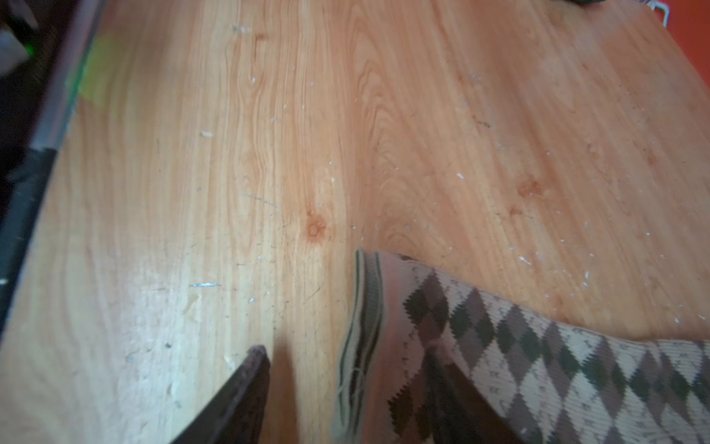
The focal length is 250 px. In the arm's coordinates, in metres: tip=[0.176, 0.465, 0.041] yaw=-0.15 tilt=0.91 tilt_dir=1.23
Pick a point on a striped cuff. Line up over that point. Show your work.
Striped cuff: pixel (365, 307)
Going straight down, the gripper lands at: (332, 353)
Offset right in the picture ≈ 0.012 m
Offset up in the picture ≈ 0.018 m
Picture right, in the arm's axes = (cos(yaw), sin(yaw)) = (cos(-0.15), sin(-0.15)) = (0.989, -0.149)
Picture up, in the arm's axes = (-sin(yaw), cos(yaw)) = (0.149, 0.989)
Move = offset right × picture right + offset up × picture up = 0.012 × (0.989, -0.149) + 0.018 × (0.149, 0.989) = (0.015, 0.016) m
Target = tip + move = (0.176, 0.465) + (0.015, 0.016) = (0.191, 0.481) m
Length of the move = √(0.015² + 0.016²) = 0.022 m
Lined up already (within 0.02 m)? 0.022 ≥ 0.02, so no
